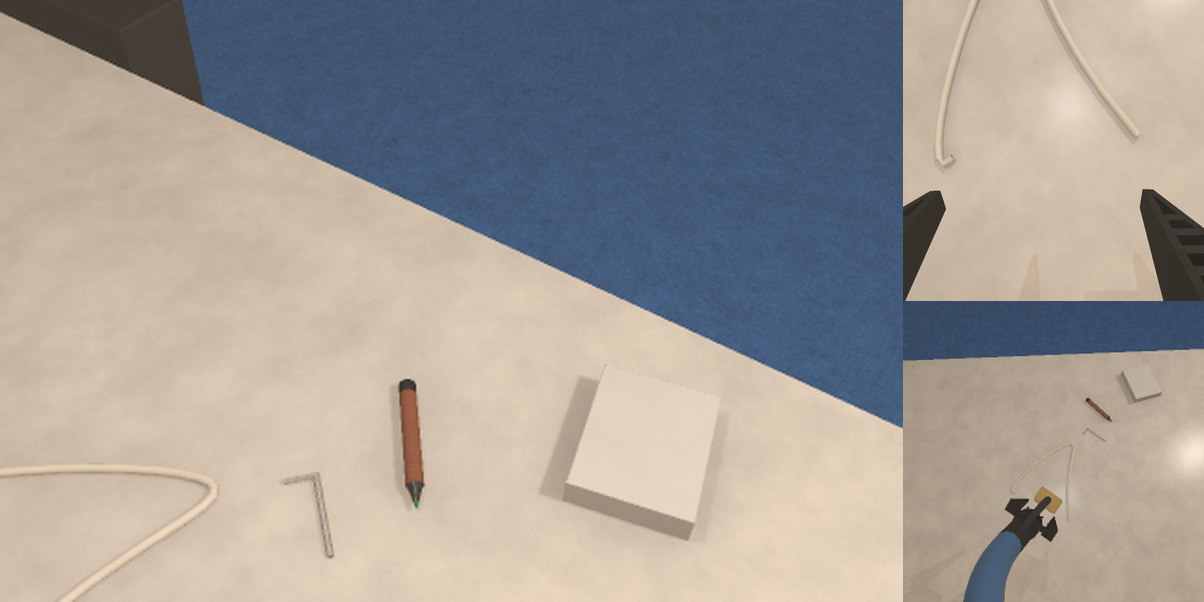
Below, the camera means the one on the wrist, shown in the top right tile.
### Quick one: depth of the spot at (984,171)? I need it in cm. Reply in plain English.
In this image, the depth of the spot at (984,171) is roughly 24.1 centimeters.

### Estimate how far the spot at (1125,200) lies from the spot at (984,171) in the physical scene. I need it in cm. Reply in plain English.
A string stretched from the spot at (984,171) to the spot at (1125,200) would measure 12.7 centimeters.

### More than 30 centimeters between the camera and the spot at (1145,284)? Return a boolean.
False

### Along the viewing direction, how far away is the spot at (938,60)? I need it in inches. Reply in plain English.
The camera sees the spot at (938,60) at a depth of 10.1 inches.

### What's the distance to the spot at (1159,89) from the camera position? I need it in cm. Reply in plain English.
From the viewpoint of this photo, the spot at (1159,89) is 22.7 centimeters away.

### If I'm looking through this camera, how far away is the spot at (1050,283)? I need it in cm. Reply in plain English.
The depth of the spot at (1050,283) is 22.5 centimeters.

